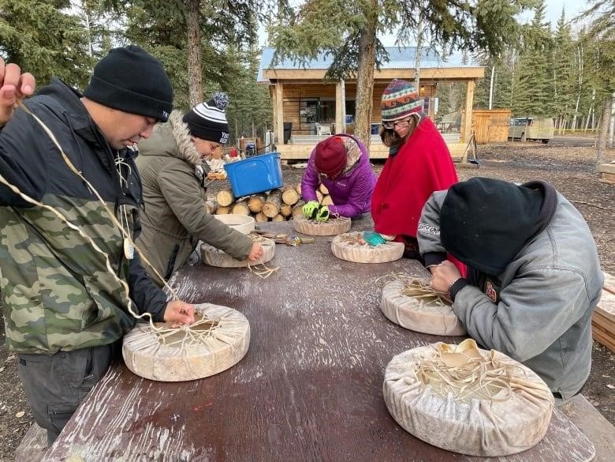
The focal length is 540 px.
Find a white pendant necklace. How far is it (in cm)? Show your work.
Pixel: (124, 215)
Opposite edges: (118, 155), (128, 259)
Size in pixels = √((128 − 118)² + (259 − 155)²) = 104 px
Physical size ≈ 28.5 cm
Distance = focal length × physical size ÷ size in pixels = 540 × 28.5 ÷ 104 = 148.0 cm
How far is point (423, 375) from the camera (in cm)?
128.2
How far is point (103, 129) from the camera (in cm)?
145.9
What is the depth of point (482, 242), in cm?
143.7
